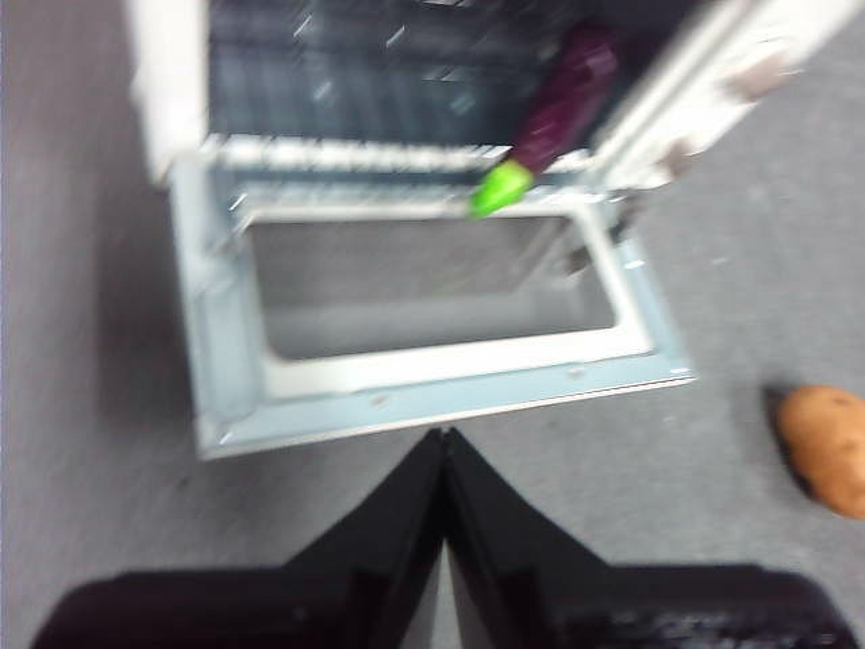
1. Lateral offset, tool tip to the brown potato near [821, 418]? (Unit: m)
Should be 0.256 m to the right.
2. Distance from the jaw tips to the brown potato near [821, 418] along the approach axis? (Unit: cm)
The brown potato near [821, 418] is 26.6 cm ahead.
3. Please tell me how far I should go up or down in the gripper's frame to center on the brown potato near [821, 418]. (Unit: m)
It's 0.136 m down in the gripper's frame.
